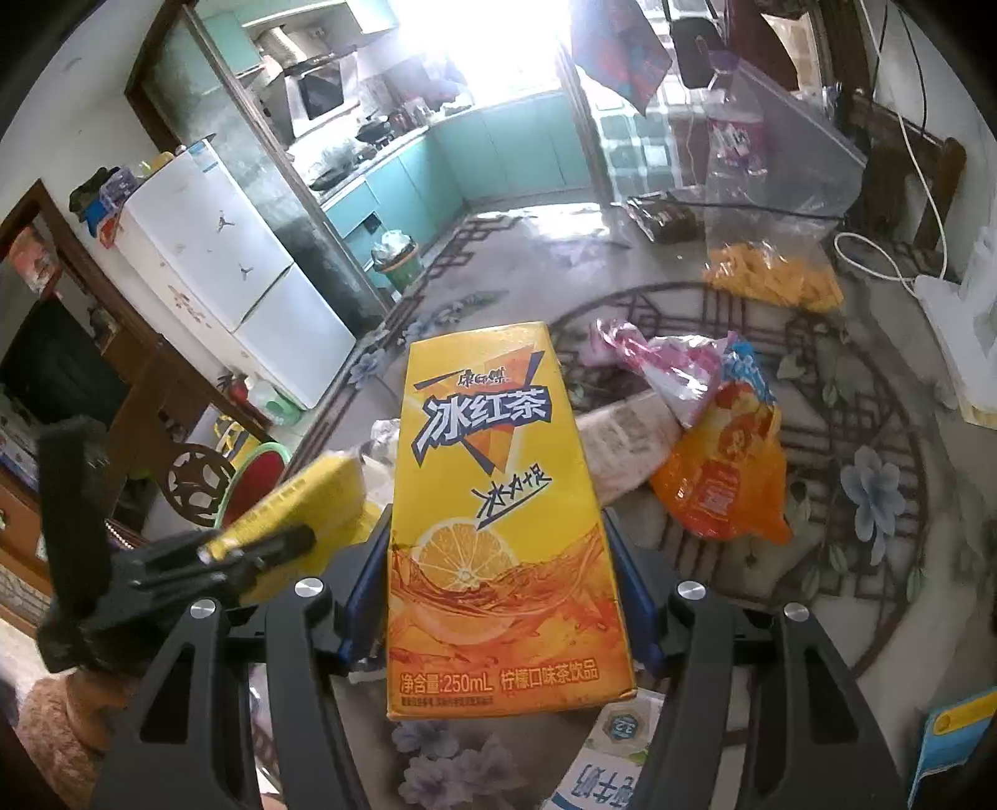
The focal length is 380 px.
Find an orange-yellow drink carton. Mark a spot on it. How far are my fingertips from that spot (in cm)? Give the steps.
Where the fingertips would meet: at (503, 525), depth ≈ 12.9 cm
Orange-yellow drink carton: at (503, 603), depth ≈ 8.3 cm
Forward = object depth − fingertip depth = 8.3 − 12.9 = -4.6 cm
Right of the fingertips ≈ 0.0 cm
Down from the fingertips ≈ 0.7 cm
Distance = √(forward² + right² + down²) = √((-4.6)² + 0.0² + 0.7²) = 4.7 cm
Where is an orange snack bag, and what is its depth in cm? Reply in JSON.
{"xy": [721, 482], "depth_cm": 21.2}
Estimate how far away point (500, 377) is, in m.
0.13
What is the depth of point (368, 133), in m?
2.02
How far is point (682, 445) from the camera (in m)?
0.23
